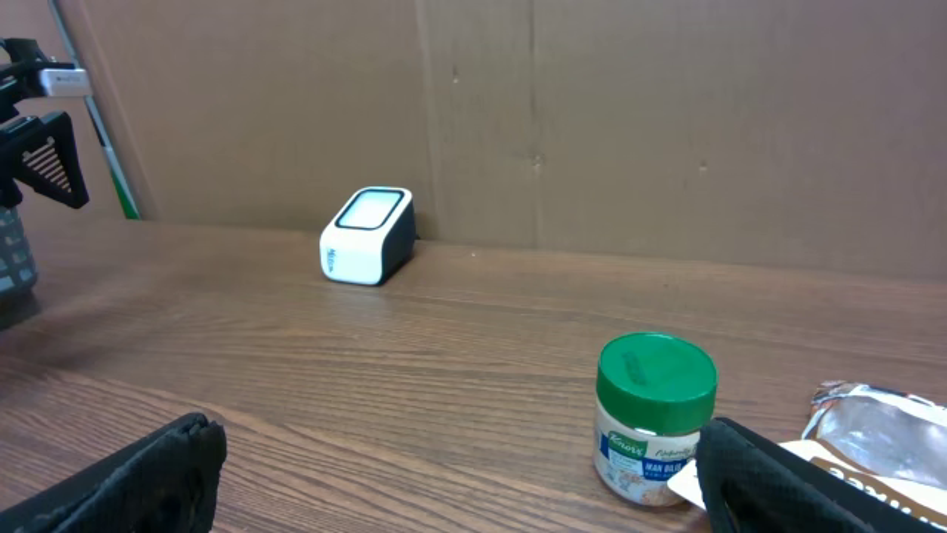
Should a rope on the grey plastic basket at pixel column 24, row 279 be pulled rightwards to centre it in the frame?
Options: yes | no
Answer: yes
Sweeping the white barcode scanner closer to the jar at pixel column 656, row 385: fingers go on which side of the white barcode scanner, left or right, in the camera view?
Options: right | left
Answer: left
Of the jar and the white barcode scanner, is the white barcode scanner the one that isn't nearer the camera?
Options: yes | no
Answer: yes
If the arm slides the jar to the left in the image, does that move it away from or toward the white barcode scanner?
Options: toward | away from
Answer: toward
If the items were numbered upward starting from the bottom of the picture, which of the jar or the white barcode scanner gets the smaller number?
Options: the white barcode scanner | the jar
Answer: the jar
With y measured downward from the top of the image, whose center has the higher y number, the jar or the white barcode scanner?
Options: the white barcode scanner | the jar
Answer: the jar
